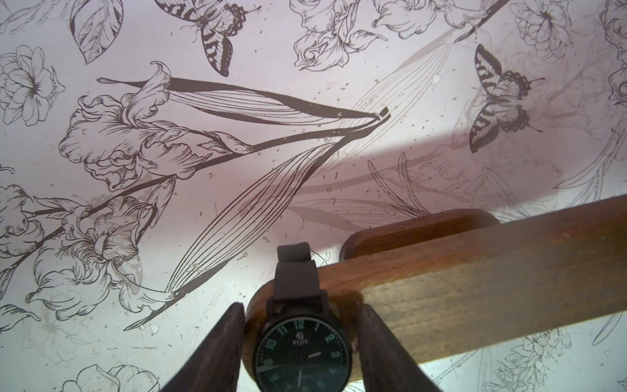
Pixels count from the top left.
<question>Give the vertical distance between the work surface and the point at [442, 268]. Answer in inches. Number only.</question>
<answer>3.5</answer>
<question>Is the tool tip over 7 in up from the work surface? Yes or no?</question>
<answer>No</answer>
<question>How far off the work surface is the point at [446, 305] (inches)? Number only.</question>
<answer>3.4</answer>
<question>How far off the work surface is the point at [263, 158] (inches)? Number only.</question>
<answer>0.0</answer>
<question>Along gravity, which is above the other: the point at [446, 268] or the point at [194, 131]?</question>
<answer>point at [446, 268]</answer>
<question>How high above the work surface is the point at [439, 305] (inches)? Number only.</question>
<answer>3.4</answer>
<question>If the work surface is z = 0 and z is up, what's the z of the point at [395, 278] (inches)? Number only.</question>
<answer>3.5</answer>
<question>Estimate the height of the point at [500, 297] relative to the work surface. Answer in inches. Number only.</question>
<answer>3.4</answer>
